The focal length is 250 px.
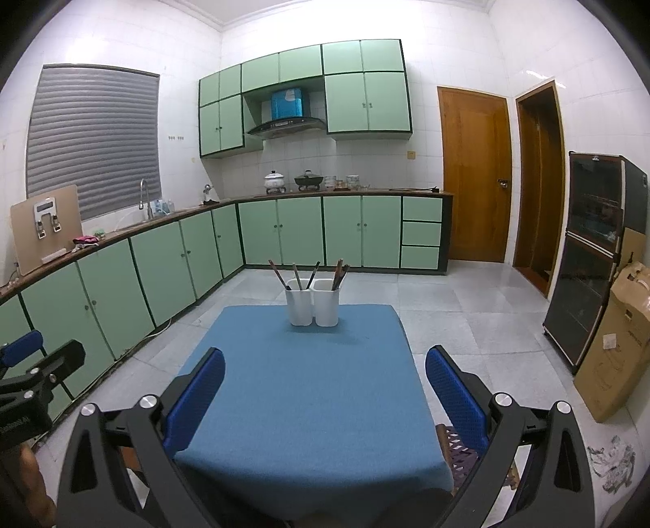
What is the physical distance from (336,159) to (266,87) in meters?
1.150

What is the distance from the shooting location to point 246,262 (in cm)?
275.0

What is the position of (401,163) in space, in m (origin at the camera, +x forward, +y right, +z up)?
(2.448, 0.833, 1.241)

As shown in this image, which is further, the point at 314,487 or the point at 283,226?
the point at 283,226

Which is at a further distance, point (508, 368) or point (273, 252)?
point (273, 252)

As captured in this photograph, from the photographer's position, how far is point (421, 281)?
2188 millimetres

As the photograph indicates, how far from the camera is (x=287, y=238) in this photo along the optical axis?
2.518 m

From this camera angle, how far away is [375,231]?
2273mm

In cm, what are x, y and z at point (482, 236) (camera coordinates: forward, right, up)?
(251.3, 186.0, 47.1)

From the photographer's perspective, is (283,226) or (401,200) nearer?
(401,200)

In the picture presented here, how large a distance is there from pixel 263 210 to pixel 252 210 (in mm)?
133

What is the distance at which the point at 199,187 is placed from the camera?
2.569 m

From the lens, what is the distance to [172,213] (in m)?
2.112

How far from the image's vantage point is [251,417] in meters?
0.423

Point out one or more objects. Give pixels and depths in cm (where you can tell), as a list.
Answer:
- cloth [309, 390]: 49.4 cm
- cardboard box [614, 345]
- holders [307, 309]: 70.9 cm
- dark glass cabinet [589, 252]
- chopsticks [313, 275]

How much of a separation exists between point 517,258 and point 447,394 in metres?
3.206

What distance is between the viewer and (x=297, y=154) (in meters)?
2.666

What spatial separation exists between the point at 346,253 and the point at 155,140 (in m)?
2.302
